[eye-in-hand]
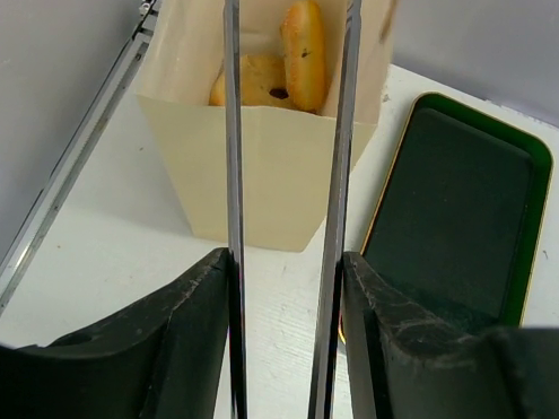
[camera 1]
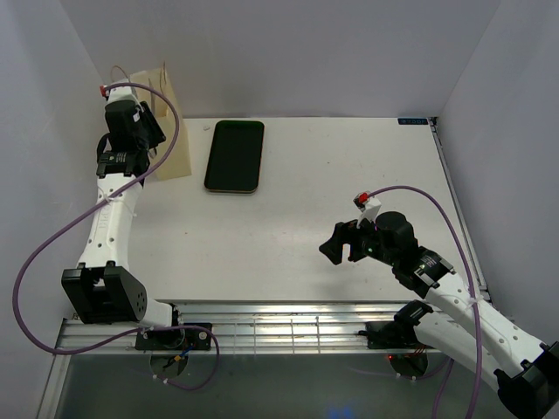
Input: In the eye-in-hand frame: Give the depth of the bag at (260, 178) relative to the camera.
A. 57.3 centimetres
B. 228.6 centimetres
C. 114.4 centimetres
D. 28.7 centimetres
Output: D. 28.7 centimetres
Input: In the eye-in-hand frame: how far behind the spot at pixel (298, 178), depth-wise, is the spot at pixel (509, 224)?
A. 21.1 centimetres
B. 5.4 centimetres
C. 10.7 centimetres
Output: A. 21.1 centimetres
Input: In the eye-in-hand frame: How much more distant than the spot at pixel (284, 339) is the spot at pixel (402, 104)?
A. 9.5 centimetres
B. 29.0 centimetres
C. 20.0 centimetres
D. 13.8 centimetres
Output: A. 9.5 centimetres
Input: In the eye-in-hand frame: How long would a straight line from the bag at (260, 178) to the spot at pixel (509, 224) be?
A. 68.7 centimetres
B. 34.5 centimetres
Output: B. 34.5 centimetres
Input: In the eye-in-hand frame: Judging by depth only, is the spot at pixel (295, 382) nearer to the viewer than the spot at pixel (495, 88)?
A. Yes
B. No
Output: A. Yes
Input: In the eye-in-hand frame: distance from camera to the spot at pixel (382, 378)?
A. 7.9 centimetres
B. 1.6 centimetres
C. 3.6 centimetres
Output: A. 7.9 centimetres
